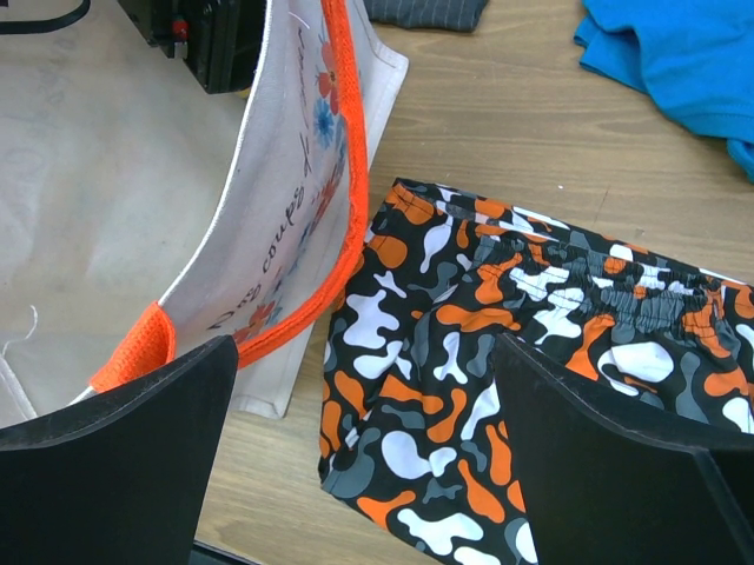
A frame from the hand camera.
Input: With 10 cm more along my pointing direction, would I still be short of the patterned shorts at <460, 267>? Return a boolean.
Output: True
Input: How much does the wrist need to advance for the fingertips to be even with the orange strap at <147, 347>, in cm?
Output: Roughly 1.2 cm
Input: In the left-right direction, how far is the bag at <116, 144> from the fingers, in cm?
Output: Left: 18.4 cm
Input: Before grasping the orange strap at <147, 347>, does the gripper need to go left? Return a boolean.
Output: True
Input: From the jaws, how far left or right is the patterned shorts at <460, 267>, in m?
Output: Right: 0.071 m
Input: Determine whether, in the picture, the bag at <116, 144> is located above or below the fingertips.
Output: Above
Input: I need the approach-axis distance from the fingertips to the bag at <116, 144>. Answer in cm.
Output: Roughly 21.2 cm
